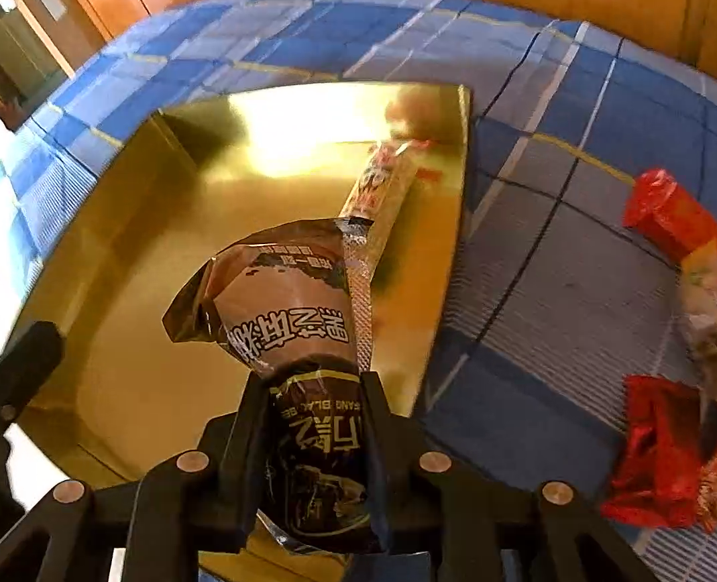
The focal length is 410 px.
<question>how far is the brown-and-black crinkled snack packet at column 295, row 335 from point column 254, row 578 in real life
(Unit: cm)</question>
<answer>10cm</answer>
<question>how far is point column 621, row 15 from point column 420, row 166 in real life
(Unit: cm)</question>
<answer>33cm</answer>
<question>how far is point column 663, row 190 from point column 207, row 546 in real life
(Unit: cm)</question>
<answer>29cm</answer>
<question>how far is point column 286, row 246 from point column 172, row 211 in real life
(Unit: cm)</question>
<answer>24cm</answer>
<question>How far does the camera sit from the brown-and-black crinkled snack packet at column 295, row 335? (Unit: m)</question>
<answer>0.11m</answer>
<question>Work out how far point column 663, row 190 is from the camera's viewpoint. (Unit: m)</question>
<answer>0.20m</answer>
